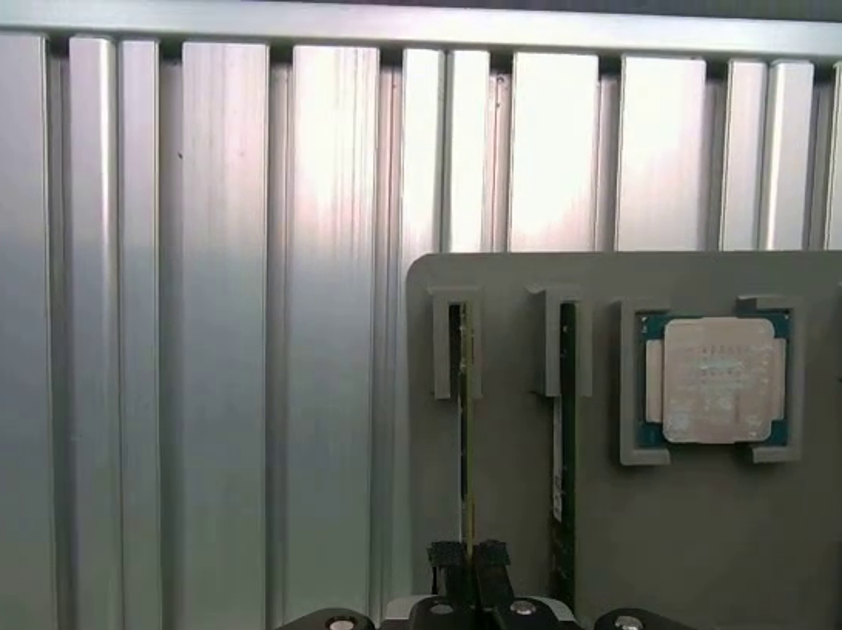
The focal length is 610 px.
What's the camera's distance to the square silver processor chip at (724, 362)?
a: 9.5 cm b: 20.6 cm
b
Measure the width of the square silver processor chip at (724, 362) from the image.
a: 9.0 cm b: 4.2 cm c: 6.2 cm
b
